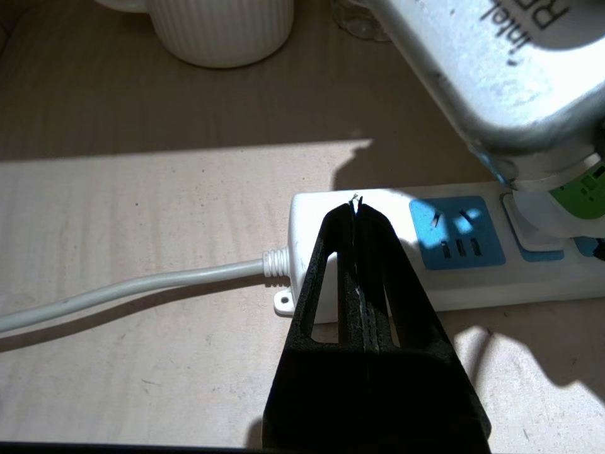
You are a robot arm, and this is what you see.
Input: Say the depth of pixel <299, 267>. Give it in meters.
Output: 0.158 m
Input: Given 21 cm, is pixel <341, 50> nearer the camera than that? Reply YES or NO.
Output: NO
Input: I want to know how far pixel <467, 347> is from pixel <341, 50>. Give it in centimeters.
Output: 21.0 cm
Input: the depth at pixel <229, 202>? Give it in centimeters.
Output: 22.4 cm
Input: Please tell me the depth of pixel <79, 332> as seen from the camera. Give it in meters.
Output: 0.189 m
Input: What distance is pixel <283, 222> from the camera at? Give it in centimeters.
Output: 21.7 cm
